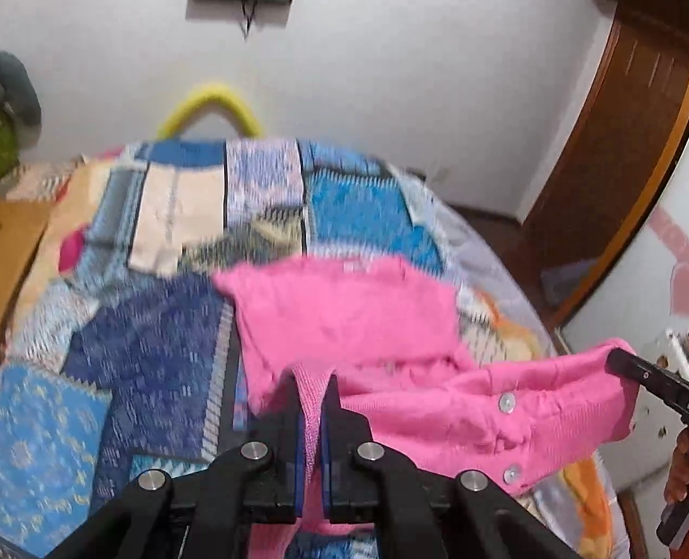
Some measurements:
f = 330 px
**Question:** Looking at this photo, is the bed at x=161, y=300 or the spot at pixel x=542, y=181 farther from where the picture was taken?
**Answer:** the spot at pixel x=542, y=181

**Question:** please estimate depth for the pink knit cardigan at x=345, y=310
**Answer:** 385 millimetres

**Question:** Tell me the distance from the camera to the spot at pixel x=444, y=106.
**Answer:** 1546 millimetres

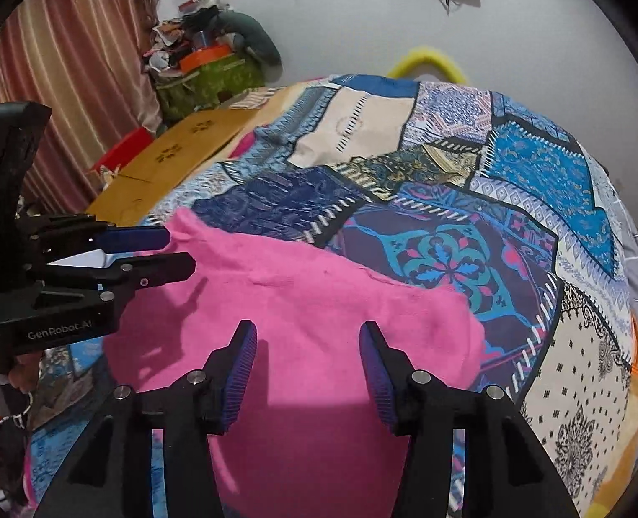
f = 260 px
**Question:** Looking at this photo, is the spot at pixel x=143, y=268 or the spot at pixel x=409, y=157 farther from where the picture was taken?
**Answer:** the spot at pixel x=409, y=157

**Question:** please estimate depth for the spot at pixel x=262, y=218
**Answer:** 254 millimetres

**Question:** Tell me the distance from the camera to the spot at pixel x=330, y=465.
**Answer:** 89 millimetres

